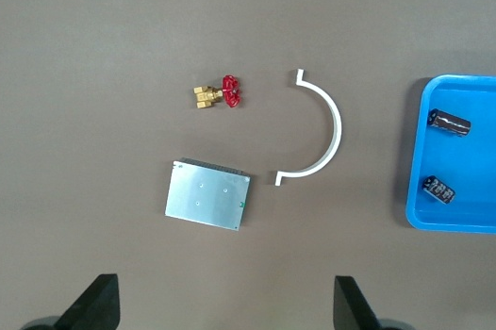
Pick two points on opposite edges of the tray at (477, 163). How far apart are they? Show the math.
Real size ≈ 26.2 cm
Opposite edges: (476, 232), (483, 76)
Apparent size = √((483 - 476)² + (232 - 76)²) = 156 px
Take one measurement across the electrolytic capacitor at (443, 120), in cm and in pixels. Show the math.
Real size ≈ 6.7 cm
Opposite edges: (429, 116), (469, 129)
Apparent size = √((469 - 429)² + (129 - 116)²) = 42 px
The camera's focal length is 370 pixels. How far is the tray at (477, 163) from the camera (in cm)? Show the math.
Distance = focal length · real size / apparent size = 370 · 26.2 / 156 = 62.1 cm
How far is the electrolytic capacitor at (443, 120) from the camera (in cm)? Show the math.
Distance = focal length · real size / apparent size = 370 · 6.7 / 42 = 59.0 cm
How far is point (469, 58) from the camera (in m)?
0.600
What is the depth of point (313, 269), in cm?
68.1
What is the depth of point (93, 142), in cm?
64.5
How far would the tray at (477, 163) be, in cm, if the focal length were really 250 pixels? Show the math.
Distance = focal length · real size / apparent size = 250 · 26.2 / 156 = 42.0 cm
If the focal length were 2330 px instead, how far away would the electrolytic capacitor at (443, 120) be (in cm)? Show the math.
Distance = focal length · real size / apparent size = 2330 · 6.7 / 42 = 371.7 cm
